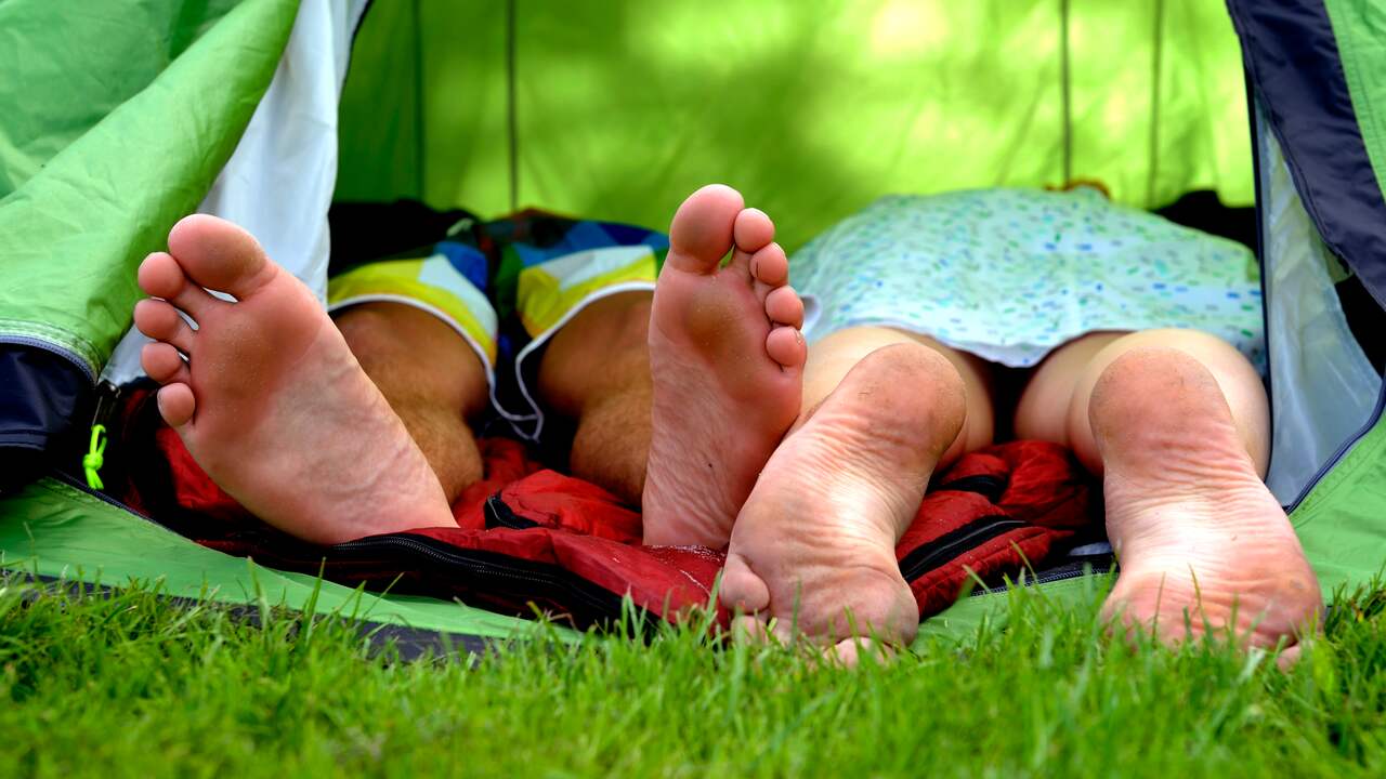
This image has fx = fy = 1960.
(1) From this vantage point, how far off is the yellow and blue shorts at pixel 496,285? (Unit: metres)
Solution: 2.05 m.
(2) Tell me the distance between the yellow and blue shorts at pixel 496,285 and the red sleeping bag at pixel 600,537. (Unit: metres)
Solution: 0.58 m.
